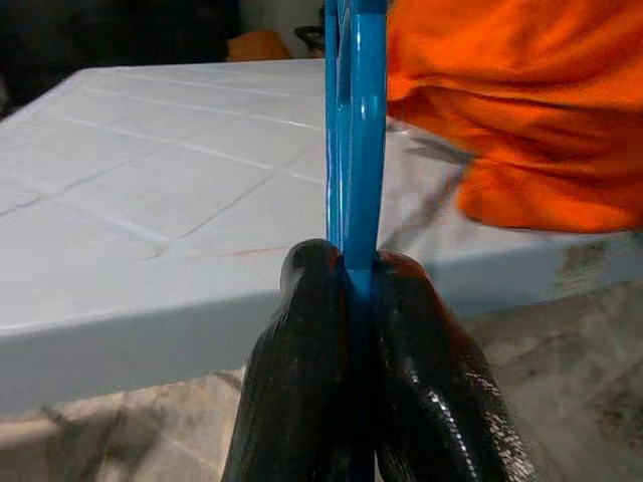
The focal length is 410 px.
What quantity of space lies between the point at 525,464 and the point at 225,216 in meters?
0.168

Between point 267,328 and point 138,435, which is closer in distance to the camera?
point 267,328

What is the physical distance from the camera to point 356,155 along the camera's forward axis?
2.89 inches

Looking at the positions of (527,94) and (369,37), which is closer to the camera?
(369,37)

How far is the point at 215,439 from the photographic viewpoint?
89.2 cm

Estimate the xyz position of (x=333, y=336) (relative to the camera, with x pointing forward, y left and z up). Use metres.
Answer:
(0.063, -0.001, -0.015)

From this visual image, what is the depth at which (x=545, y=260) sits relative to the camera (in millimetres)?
190

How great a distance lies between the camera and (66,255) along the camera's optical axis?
0.542 ft

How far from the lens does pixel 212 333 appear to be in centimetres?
15.7

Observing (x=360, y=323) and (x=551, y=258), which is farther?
(x=551, y=258)

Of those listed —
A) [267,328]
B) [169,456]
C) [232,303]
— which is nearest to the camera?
[267,328]

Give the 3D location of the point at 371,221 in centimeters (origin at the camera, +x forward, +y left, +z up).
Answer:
(7.7, -0.9, 0.4)

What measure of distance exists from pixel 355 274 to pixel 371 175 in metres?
0.020

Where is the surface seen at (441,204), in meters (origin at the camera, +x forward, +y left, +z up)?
(0.215, -0.061, 0.019)

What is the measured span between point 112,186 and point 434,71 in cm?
20.6

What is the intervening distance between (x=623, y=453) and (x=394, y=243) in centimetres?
103.9

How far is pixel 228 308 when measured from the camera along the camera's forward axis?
0.154 meters

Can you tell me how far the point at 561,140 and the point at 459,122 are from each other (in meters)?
0.060

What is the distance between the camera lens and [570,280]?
0.201 metres

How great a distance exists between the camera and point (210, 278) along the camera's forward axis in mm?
153

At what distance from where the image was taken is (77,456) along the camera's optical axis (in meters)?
0.857

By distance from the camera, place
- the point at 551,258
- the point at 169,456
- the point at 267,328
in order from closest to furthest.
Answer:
the point at 267,328 < the point at 551,258 < the point at 169,456

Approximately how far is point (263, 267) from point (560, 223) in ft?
0.468
